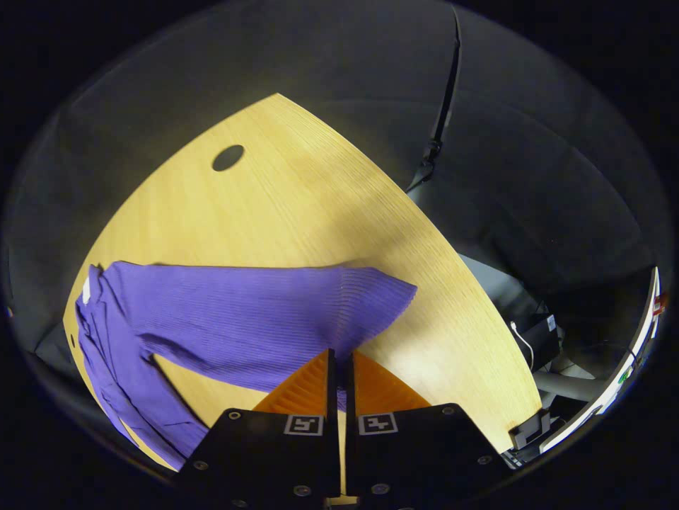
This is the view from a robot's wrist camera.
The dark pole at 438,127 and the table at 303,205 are twenty inches apart.
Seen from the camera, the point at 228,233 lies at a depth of nine inches.
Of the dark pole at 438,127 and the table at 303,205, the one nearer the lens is the table.
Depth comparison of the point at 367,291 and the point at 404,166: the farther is the point at 404,166.
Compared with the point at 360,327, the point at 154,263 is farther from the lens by three inches.
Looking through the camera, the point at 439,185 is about twenty-eight inches away.
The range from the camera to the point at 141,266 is nine inches.
